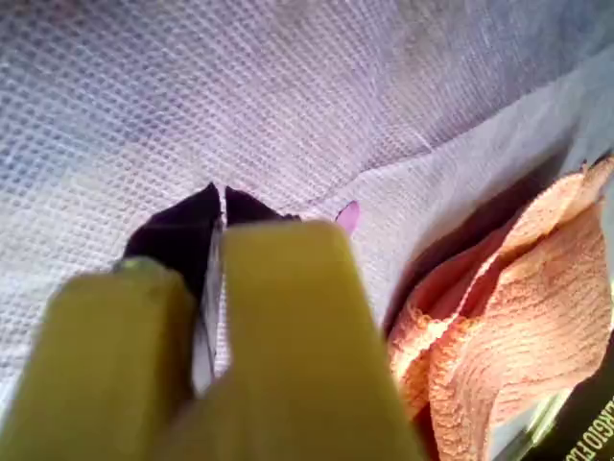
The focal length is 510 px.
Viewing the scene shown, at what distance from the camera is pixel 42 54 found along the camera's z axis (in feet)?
0.210

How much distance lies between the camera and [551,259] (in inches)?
9.08

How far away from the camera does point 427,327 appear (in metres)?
0.169

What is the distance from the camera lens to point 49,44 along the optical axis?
0.064m

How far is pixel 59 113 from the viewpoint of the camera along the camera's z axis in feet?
0.220

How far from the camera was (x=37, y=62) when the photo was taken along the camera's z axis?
64 mm

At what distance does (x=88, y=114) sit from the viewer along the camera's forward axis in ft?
0.230

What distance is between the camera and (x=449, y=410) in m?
0.198
